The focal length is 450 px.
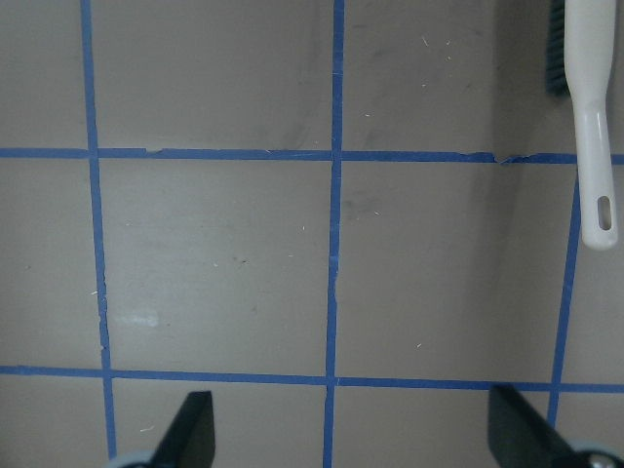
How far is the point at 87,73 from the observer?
44.1 centimetres

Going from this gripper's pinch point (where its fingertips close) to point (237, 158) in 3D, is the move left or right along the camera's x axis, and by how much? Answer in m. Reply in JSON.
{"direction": "left", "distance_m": 0.087}

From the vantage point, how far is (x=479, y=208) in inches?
17.66

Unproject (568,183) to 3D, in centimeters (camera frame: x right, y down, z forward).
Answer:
(24.9, -5.1, 44.0)

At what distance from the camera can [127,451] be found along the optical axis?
518 millimetres

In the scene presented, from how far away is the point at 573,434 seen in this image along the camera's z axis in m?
0.490

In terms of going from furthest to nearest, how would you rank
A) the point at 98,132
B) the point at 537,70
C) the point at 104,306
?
the point at 104,306
the point at 98,132
the point at 537,70

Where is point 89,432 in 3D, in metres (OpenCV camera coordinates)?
(-0.256, 0.225, 0.516)

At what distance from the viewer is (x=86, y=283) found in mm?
481

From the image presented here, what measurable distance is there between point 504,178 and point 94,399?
0.499 meters

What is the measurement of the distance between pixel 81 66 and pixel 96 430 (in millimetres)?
395

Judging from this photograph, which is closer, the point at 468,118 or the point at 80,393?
the point at 468,118

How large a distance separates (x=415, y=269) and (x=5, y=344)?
45.6cm

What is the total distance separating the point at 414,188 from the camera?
0.448 m

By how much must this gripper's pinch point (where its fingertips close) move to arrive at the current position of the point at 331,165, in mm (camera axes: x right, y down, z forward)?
(6, -127, 287)

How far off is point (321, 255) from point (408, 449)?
241mm

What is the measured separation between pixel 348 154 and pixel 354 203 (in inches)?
1.91

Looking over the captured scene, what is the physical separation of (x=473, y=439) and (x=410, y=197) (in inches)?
10.91

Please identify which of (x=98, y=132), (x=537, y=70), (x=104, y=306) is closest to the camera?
(x=537, y=70)

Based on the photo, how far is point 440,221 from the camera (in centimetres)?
45.3

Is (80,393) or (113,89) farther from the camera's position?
(80,393)

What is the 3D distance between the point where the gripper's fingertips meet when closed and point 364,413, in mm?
365

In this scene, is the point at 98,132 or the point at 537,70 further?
the point at 98,132

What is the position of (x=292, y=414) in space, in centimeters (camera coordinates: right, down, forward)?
(-2.2, 19.8, 50.0)

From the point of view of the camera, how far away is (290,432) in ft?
1.653

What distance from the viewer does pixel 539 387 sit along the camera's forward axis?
0.481 metres

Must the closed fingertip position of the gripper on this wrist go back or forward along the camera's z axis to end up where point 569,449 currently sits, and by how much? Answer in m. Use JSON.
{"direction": "back", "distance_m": 0.049}
